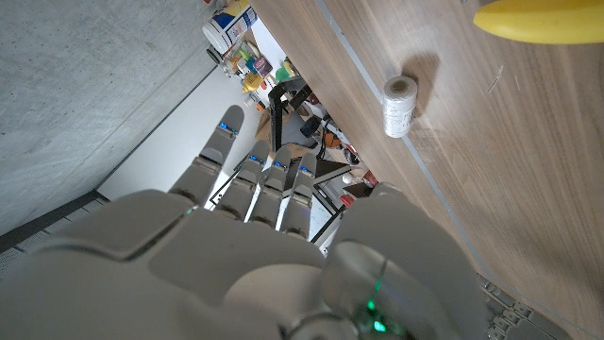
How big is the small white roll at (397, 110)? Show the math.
Actual size ≈ 10.2 cm
Edge pixels: (394, 137), (402, 75)
Size in the image = √((402 − 394)² + (137 − 75)²) = 63 px
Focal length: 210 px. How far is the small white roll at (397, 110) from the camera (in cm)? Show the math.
Distance from the camera = focal length × actual size ÷ size in the image = 210 × 10.2 ÷ 63 = 34.0 cm
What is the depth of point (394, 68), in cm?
34.5
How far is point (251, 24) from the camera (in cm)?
83.9
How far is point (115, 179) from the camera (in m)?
1.993
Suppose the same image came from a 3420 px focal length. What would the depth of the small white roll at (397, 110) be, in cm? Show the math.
Distance from the camera = focal length × actual size ÷ size in the image = 3420 × 10.2 ÷ 63 = 553.7 cm
